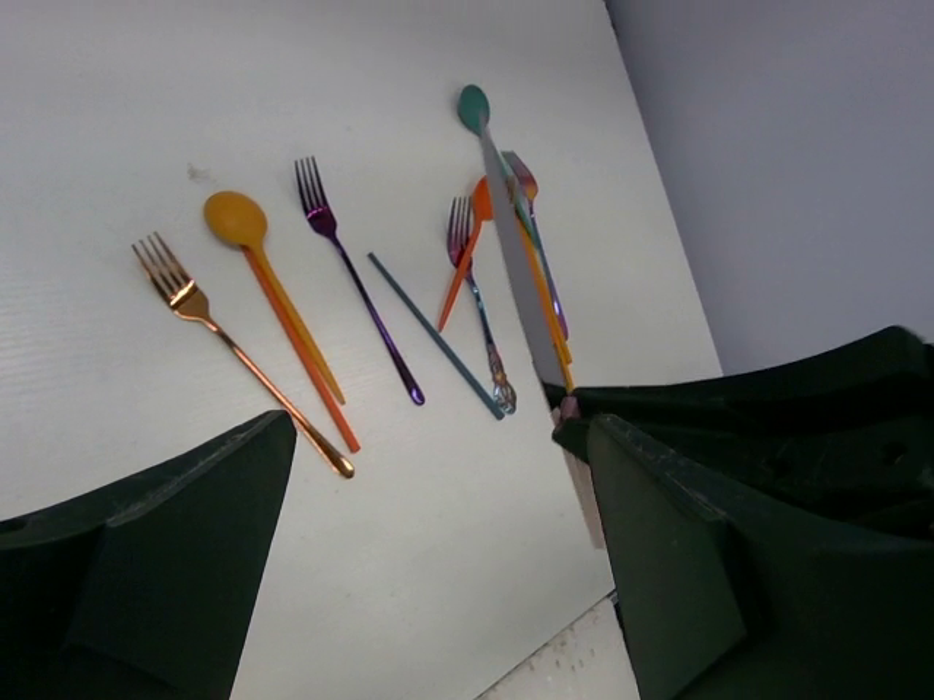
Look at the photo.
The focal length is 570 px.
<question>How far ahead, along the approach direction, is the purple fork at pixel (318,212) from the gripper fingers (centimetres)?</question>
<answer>29.0</answer>
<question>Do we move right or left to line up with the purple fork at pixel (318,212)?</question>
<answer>left</answer>
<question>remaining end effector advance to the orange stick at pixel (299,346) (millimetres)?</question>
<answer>187</answer>
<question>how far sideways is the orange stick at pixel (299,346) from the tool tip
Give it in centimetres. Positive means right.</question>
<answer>-11.3</answer>
